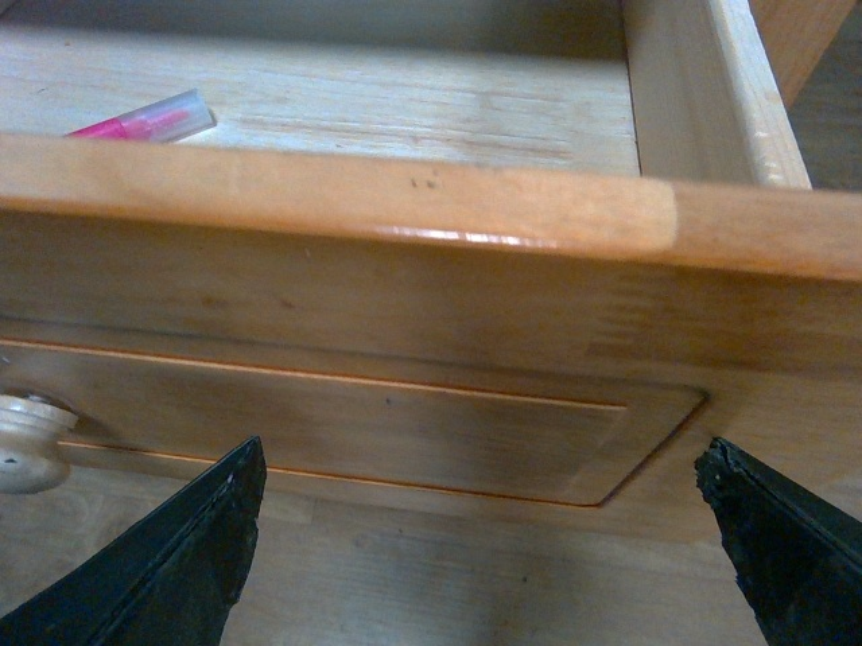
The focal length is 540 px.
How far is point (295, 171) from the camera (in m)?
0.070
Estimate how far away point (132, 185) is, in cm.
6.9
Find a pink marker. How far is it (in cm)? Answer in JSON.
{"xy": [142, 124], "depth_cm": 22.4}
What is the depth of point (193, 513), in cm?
7.6
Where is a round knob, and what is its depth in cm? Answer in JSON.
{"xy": [27, 436], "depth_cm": 11.8}
